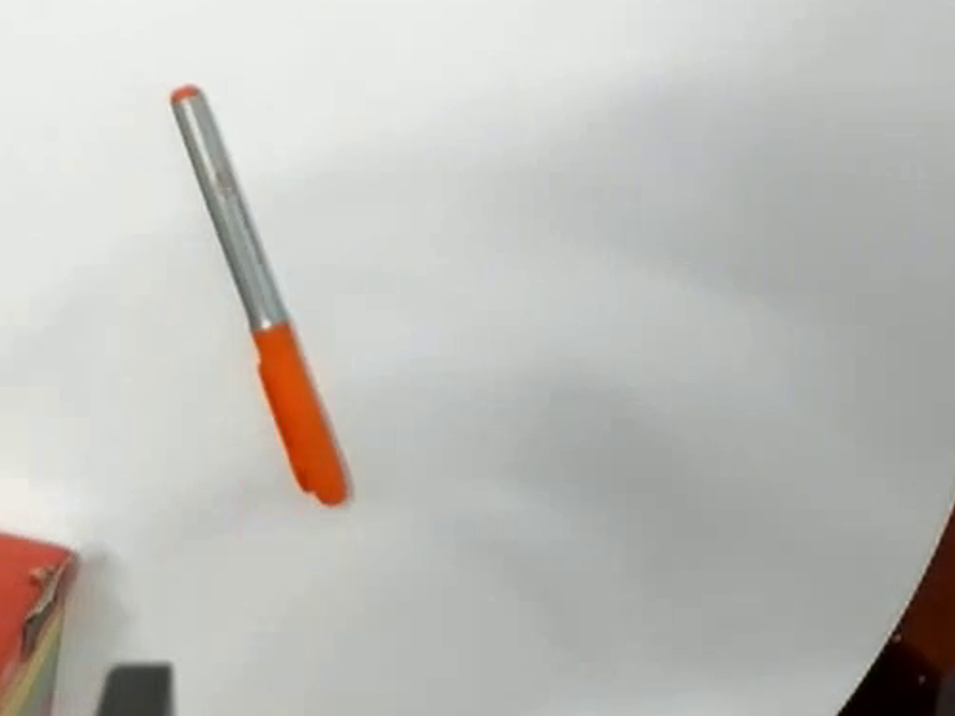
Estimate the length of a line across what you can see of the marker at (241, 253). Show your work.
Actual size ≈ 14.0 cm
Endpoints: (182, 87), (331, 503)
Apparent size = √((331 − 182)² + (503 − 87)²) = 442 px
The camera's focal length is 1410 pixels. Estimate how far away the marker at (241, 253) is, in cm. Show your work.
Depth = focal length × actual size ÷ apparent size = 1410 × 14.0 ÷ 442 = 44.7 cm
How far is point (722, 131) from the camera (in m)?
0.411
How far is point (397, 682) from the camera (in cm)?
50.6
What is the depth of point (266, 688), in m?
0.513
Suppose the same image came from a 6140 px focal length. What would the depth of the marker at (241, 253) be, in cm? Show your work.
Depth = focal length × actual size ÷ apparent size = 6140 × 14.0 ÷ 442 = 194.5 cm
